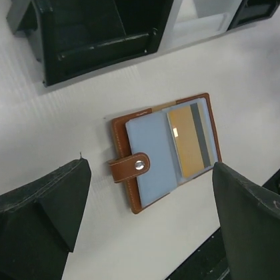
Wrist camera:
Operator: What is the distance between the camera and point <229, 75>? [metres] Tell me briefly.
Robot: Looking through the camera, point <229, 75> is about 0.377 metres away.
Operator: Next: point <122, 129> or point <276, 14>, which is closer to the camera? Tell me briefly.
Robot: Between point <122, 129> and point <276, 14>, the one closer to the camera is point <122, 129>.
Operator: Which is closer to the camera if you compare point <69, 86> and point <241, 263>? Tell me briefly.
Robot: Between point <69, 86> and point <241, 263>, the one closer to the camera is point <241, 263>.
